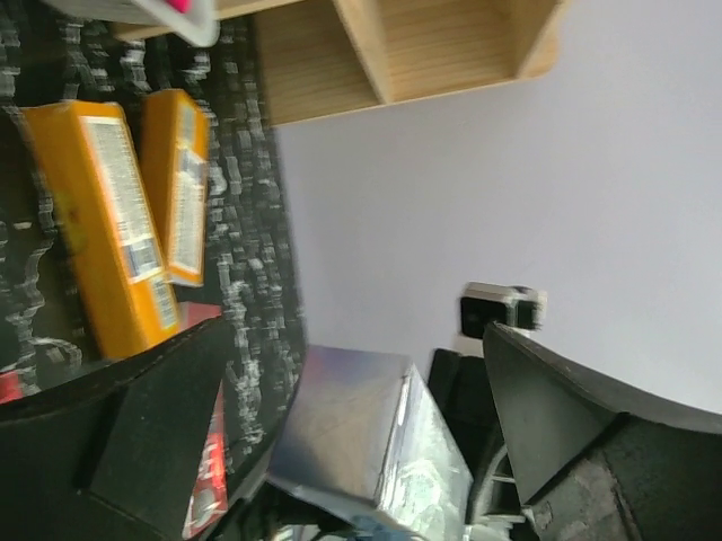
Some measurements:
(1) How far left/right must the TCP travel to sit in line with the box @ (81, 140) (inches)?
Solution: left 7.4
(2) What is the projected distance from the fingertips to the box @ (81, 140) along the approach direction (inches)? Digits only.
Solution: 6.9
